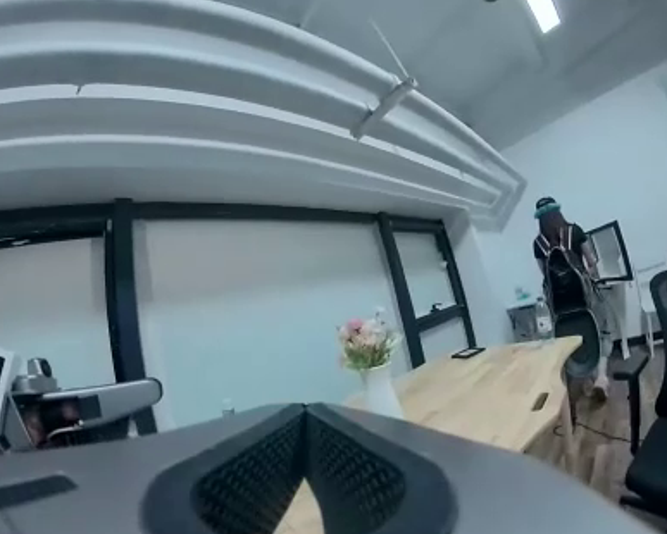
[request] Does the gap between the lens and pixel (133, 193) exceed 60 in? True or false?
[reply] false
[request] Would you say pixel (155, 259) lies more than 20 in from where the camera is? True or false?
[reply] true
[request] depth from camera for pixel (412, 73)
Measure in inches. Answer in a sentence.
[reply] It's 89.4 in away.
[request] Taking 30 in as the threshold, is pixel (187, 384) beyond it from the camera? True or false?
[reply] true
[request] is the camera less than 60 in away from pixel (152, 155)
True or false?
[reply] true
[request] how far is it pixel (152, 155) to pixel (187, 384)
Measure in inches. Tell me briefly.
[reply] roughly 38.4 in
